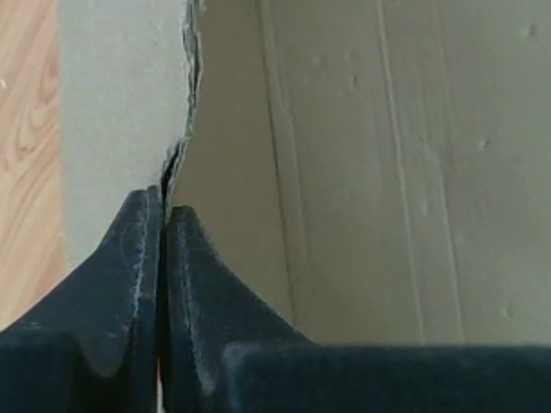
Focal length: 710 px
The spot at <292, 288> lies at roughly thirty-five centimetres from the camera.
The depth of the spot at <84, 172> is sixteen centimetres.
The distance between the camera and the spot at <71, 299> comes out to nine centimetres.
The distance between the camera and the spot at <106, 11> comes out to fourteen centimetres.
The depth of the spot at <470, 176> is thirty-two centimetres.
The distance between the lens and the spot at <13, 153> is forty-two centimetres.
The picture puts the spot at <104, 107> at a depth of fifteen centimetres.
The estimated distance from the spot at <104, 107> to the spot at <470, 176> is twenty-one centimetres.
